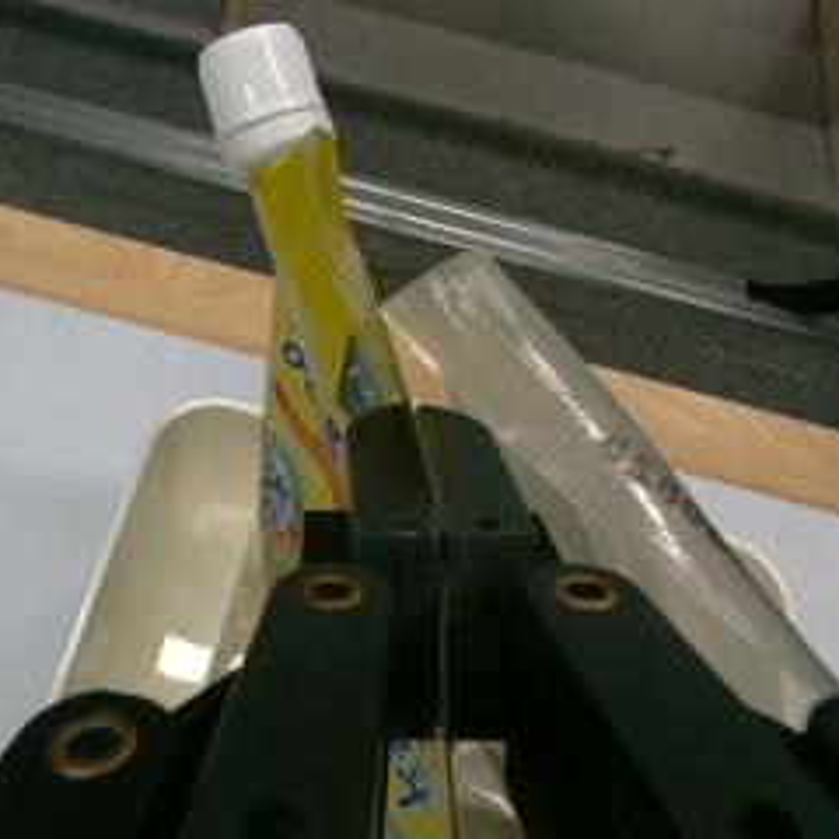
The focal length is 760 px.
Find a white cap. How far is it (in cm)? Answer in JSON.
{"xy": [267, 106], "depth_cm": 10.6}
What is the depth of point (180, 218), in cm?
117.7
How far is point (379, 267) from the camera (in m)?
1.18
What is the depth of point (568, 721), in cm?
6.2
